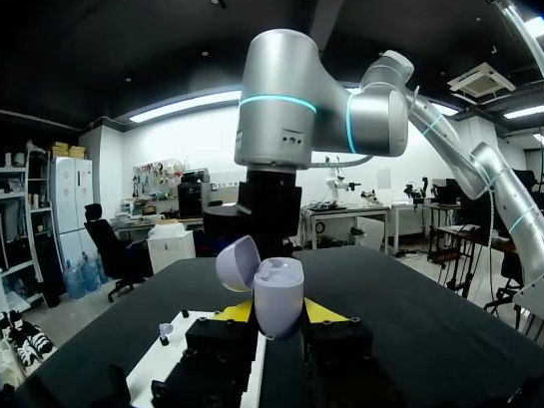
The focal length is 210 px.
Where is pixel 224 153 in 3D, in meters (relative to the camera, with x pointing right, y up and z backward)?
(-0.745, 0.797, -3.164)

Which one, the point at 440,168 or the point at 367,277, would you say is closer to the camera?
the point at 367,277

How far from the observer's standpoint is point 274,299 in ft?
0.32

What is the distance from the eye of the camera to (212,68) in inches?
103.65

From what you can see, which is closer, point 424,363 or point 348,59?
point 424,363

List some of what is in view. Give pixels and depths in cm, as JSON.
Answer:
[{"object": "case", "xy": [278, 296], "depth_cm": 9.6}]

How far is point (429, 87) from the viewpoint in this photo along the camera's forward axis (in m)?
2.55

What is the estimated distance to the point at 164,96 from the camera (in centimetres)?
273.6

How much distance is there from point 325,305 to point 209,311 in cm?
20.9

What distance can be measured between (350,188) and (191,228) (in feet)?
7.21

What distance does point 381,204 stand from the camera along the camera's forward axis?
7.463 feet

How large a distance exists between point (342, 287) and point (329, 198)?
277.7 cm

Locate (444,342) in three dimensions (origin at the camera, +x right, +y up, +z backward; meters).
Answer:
(0.223, -0.174, -0.156)

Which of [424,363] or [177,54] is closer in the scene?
[424,363]

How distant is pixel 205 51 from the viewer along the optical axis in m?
2.34

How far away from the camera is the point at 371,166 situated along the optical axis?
3.09 meters

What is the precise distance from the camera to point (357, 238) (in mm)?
2824

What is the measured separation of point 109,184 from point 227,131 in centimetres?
224.9
